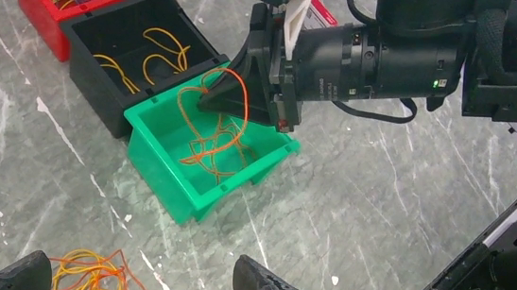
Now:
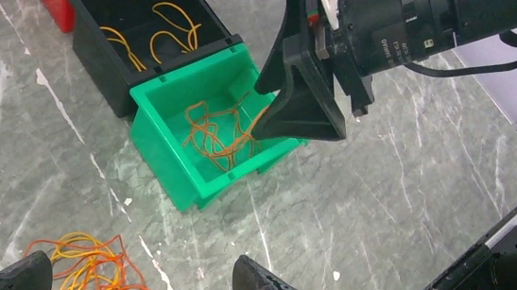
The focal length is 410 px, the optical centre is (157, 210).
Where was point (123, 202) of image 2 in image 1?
[123, 219]
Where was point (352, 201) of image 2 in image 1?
[346, 207]
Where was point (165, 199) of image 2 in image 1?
[164, 214]
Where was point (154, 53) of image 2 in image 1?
[147, 75]
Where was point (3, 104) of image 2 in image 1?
[6, 132]
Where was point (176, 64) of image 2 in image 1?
[167, 85]
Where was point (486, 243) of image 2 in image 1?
[484, 241]
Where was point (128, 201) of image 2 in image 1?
[128, 218]
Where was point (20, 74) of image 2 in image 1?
[21, 103]
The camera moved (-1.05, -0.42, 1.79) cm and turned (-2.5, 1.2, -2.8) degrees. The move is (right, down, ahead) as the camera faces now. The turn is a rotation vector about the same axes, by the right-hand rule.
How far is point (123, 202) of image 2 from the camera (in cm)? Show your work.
In image 1: (123, 219)
Lens distortion: small
Without the rotation = (123, 219) rotated by (2.5, -1.2, 2.8) degrees = (114, 199)
Parallax in x = 114 - 123 = -9 px, too small to triangulate
Estimated depth ≈ 41.5 cm
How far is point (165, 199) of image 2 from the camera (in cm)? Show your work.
In image 1: (164, 214)
Lens distortion: small
Without the rotation = (164, 214) rotated by (2.5, -1.2, 2.8) degrees = (156, 196)
Parallax in x = 156 - 165 = -9 px, too small to triangulate
Estimated depth ≈ 42.7 cm
